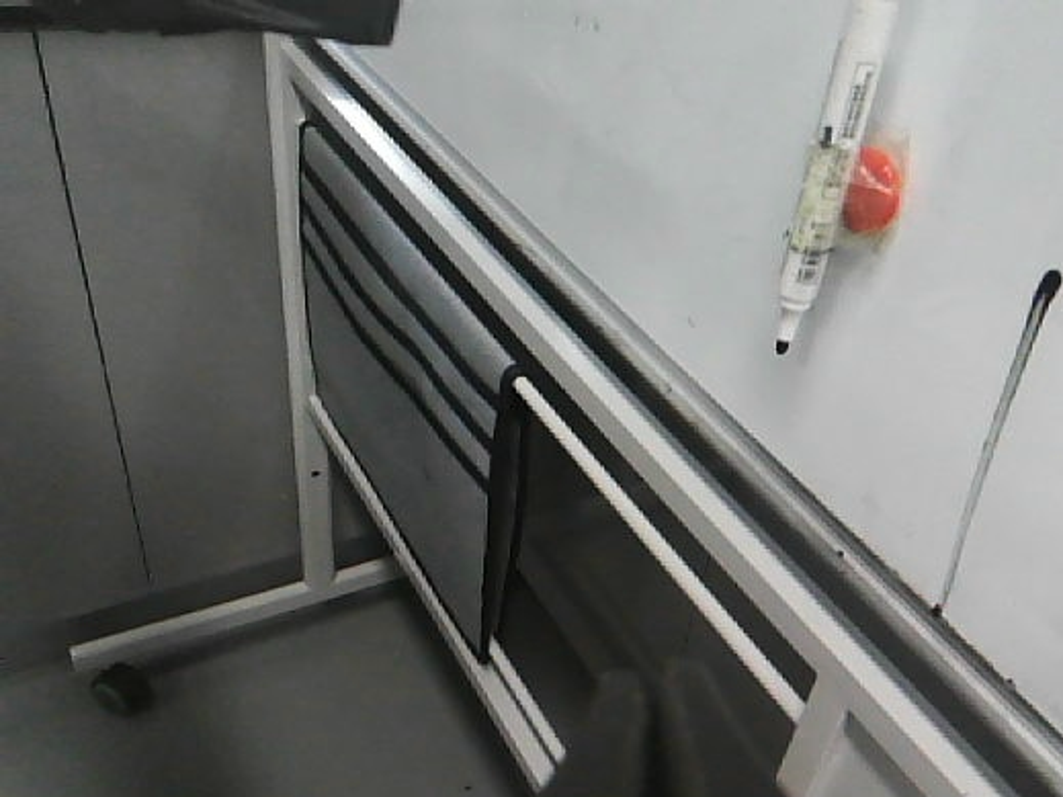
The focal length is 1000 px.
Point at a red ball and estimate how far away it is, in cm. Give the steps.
Position in the image: (871, 205)
Opposite edges: (851, 185), (900, 200)
Span in pixels = √((900 - 851)² + (200 - 185)²) = 51 px
Actual span ≈ 1.7 cm
Depth = focal length · actual span / span in pixels = 1000 · 1.7 / 51 = 33.3 cm
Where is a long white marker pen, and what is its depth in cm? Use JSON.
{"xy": [863, 52], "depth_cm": 32.8}
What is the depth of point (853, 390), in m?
0.375
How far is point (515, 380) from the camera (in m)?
0.631
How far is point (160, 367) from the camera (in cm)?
99.2
